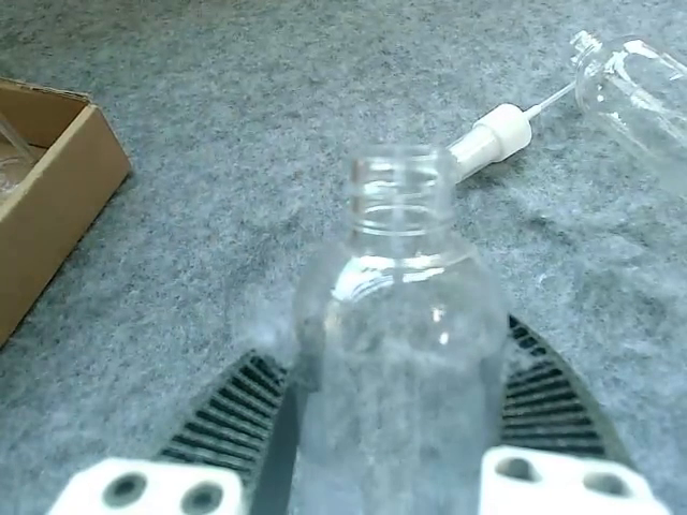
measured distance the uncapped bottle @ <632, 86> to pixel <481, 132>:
101 mm
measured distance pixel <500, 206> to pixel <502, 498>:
166 mm
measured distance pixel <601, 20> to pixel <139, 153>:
276 mm
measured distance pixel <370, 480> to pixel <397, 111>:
199 mm
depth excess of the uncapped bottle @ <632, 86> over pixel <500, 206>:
34 mm
